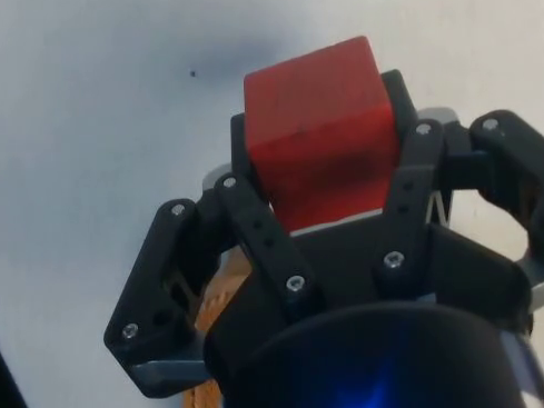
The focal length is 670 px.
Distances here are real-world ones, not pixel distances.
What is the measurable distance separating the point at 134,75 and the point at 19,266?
0.172 metres

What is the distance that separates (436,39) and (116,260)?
0.238 m

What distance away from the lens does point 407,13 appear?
12.81 inches

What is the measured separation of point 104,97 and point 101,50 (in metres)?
0.027

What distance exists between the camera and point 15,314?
1.547 ft

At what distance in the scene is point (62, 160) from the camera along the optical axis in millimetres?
381

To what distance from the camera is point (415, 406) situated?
0.345 feet

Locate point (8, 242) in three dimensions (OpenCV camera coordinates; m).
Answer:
(-0.167, 0.025, 0.424)

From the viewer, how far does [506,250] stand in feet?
1.421

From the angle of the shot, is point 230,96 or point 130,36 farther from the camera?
point 230,96

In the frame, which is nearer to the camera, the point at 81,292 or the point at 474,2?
the point at 474,2

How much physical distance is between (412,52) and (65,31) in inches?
6.68

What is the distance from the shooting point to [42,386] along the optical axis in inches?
20.98

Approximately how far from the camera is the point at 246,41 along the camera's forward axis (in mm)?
333

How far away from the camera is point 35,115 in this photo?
0.360 metres

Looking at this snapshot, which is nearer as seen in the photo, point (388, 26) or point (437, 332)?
point (437, 332)

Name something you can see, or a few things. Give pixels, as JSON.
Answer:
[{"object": "red cube", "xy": [319, 139]}]

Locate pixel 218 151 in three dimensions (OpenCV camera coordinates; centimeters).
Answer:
(-3.0, -2.9, 37.7)
